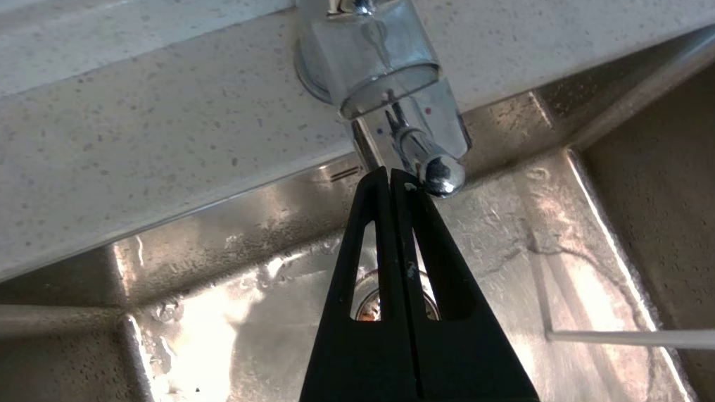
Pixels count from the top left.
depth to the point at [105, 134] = 22.2cm.
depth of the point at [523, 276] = 41.3cm.
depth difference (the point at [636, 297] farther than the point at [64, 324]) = 8.5cm.
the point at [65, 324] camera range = 32.1cm.
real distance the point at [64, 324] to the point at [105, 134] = 17.6cm.
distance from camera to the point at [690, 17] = 25.3cm.
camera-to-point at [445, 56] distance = 24.0cm.
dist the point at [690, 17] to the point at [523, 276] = 23.6cm.
